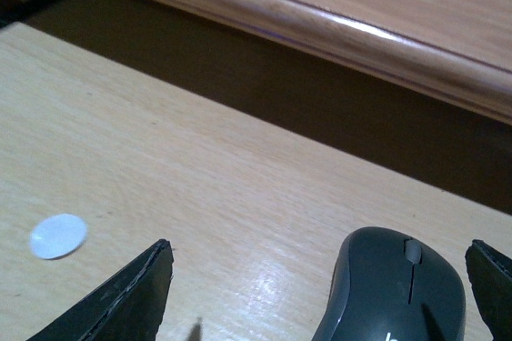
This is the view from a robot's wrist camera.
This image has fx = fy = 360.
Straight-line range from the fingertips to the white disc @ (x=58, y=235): 14.1 centimeters.
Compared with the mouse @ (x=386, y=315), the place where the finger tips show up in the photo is higher.
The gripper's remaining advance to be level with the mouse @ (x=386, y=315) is 1.3 centimeters.
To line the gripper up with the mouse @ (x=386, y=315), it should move 2.9 centimeters right and 4.3 centimeters down.
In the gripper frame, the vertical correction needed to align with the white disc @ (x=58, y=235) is 4.4 centimeters down.
